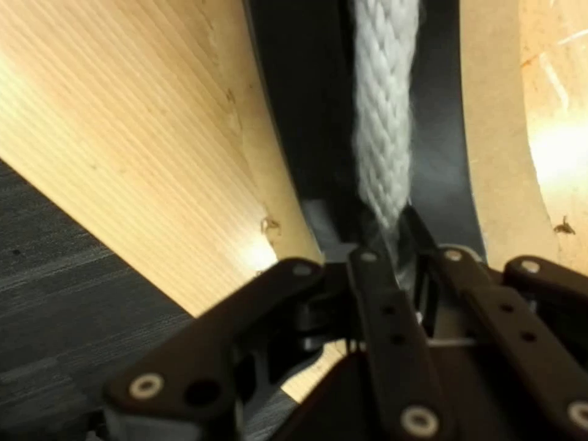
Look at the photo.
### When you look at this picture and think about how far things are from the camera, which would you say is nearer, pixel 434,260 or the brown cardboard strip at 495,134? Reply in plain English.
Pixel 434,260 sits closer.

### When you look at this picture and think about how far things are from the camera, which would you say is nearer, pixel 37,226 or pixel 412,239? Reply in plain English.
Pixel 412,239 sits closer.

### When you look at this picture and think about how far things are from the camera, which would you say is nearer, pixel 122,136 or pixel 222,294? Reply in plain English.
Pixel 122,136 sits closer.

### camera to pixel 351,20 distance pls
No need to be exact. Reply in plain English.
Approximately 13 cm.

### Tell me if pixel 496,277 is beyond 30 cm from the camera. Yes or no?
no

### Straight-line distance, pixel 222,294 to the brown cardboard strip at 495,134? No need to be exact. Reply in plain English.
Around 17 cm, point to point.

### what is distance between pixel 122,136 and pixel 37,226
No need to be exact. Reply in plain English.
Looks like 111 cm.

